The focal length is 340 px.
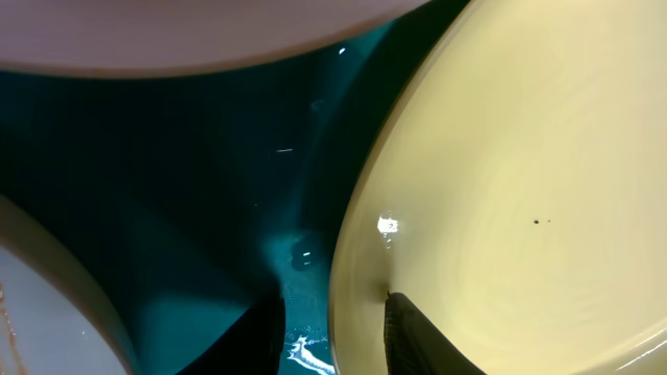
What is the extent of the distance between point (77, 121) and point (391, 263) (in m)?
0.080

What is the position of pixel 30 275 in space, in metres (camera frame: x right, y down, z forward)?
(-0.068, 0.020, 0.075)

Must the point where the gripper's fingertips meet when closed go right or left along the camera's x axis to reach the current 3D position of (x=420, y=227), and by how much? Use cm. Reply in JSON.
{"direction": "right", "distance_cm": 2.4}

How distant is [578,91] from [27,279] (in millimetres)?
137

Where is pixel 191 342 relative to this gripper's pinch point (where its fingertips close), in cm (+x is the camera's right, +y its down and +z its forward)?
(-4.1, 1.1, 0.2)

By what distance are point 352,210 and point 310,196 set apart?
0.011m

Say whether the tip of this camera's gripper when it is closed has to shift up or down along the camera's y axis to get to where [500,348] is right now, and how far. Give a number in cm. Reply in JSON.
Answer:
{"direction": "down", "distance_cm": 2.4}

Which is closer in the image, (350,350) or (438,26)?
(438,26)

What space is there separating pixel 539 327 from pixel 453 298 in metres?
0.043

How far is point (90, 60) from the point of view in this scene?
6.2 centimetres

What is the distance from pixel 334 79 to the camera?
0.070 m

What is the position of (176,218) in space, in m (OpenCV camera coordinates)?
(-0.038, 0.007, 0.080)

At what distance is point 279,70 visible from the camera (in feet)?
0.221

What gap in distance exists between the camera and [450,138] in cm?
8.1

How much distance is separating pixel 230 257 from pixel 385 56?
0.061 meters

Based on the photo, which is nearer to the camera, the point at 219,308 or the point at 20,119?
the point at 20,119

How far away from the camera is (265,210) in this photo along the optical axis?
83 mm

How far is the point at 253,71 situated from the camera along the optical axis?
0.067 meters

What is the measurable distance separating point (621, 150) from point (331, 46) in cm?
8.7

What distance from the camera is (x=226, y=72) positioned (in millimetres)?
67

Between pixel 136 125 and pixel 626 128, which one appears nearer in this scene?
pixel 136 125

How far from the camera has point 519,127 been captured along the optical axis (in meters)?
0.084

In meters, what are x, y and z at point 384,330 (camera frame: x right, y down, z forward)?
(0.015, 0.044, 0.104)

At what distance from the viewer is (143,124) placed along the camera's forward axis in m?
0.070

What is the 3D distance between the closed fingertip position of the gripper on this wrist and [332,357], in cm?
2.6
